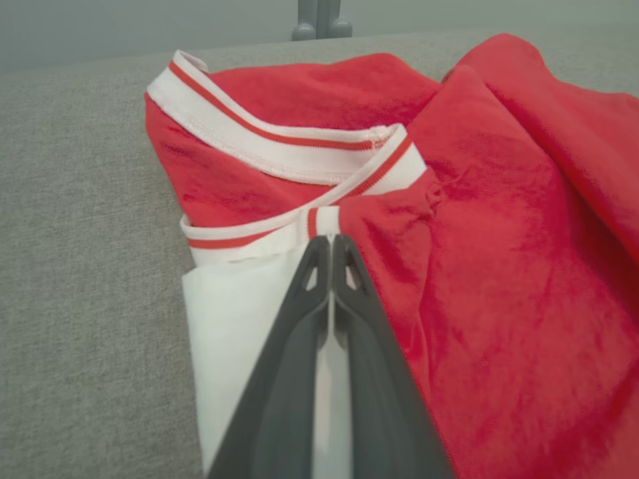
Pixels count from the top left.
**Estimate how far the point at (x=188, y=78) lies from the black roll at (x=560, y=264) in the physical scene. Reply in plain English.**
I can't answer that: there isn't a black roll in the photo.

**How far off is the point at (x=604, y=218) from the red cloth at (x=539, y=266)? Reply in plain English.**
Somewhere around 3.3 cm.

